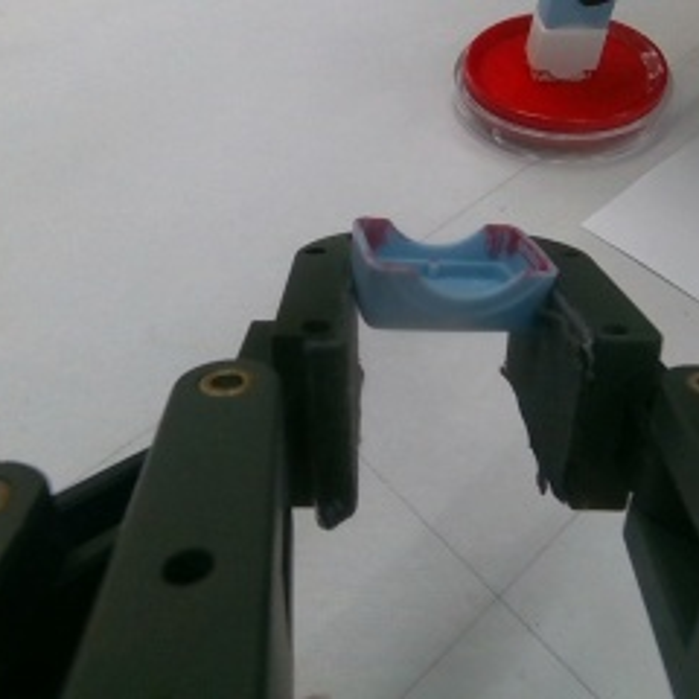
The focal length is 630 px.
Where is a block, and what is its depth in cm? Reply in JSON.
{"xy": [569, 33], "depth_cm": 21.9}
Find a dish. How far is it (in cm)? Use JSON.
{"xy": [563, 88], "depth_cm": 23.2}
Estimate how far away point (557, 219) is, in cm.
21.0
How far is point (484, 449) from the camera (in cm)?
16.2
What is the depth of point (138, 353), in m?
0.185
